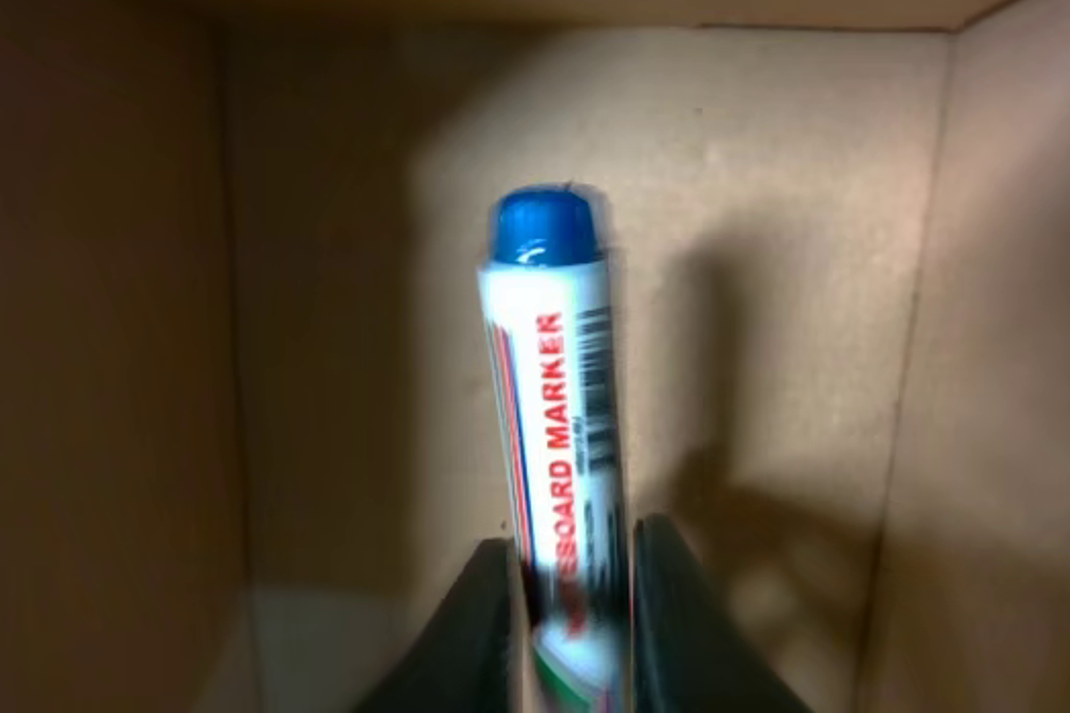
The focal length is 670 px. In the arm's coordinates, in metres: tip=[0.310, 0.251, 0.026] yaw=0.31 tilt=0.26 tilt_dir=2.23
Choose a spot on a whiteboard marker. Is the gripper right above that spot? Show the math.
Whiteboard marker: at (556, 419)
Where the gripper would land: (564, 585)
Offset right in the picture: about 0.000 m
Offset up in the picture: about 0.029 m
Picture right, in the arm's axes = (cos(yaw), sin(yaw)) = (cos(0.31), sin(0.31)) = (0.952, 0.305)
Picture up, in the arm's axes = (-sin(yaw), cos(yaw)) = (-0.305, 0.952)
Move = offset right * picture right + offset up * picture up = 0.000 * (0.952, 0.305) + 0.029 * (-0.305, 0.952) = (-0.009, 0.028) m
New position = tip + move = (0.310, 0.251) + (-0.009, 0.028) = (0.301, 0.279) m
Length of the move = sqrt((-0.009)^2 + 0.028^2) = 0.029 m
Lined up (within 0.02 m)? 0.029 >= 0.02, so no
